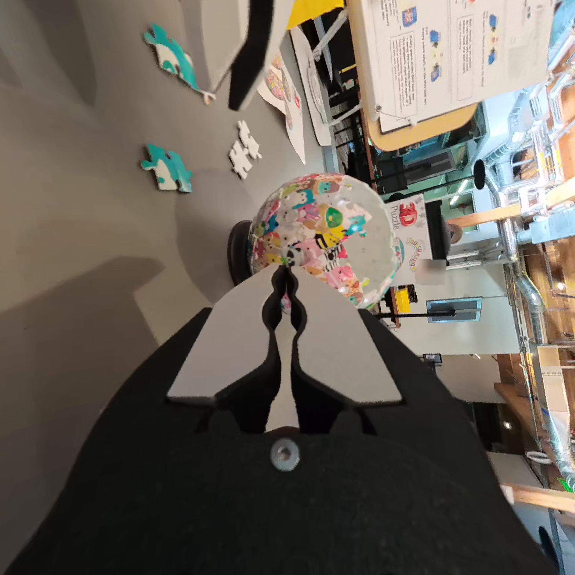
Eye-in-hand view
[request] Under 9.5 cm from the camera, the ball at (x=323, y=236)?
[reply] no
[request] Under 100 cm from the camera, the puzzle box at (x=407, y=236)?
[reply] yes
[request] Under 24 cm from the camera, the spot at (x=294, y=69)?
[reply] no
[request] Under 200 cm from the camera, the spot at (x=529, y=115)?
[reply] no
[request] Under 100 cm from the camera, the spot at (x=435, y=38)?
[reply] yes
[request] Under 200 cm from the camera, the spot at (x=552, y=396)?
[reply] no
